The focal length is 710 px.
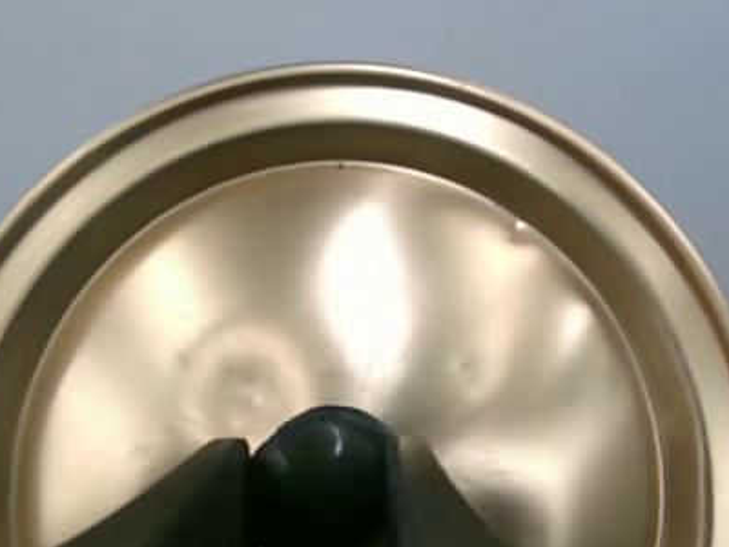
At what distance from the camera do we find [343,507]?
0.120m

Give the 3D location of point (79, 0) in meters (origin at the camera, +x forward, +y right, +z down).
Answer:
(0.353, -0.139, -0.133)

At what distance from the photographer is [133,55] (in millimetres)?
364

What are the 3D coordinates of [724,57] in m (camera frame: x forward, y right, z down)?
(0.363, 0.189, -0.113)

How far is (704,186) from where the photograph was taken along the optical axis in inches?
15.10

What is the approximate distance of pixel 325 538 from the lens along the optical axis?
121mm

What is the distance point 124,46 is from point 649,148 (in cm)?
27.7

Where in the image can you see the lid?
(349, 272)

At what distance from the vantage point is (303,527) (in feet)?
0.397

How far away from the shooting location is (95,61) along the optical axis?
365mm

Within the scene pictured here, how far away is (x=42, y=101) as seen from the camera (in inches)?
14.61

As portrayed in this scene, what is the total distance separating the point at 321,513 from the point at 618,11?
319 mm

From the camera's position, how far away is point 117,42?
1.187 ft
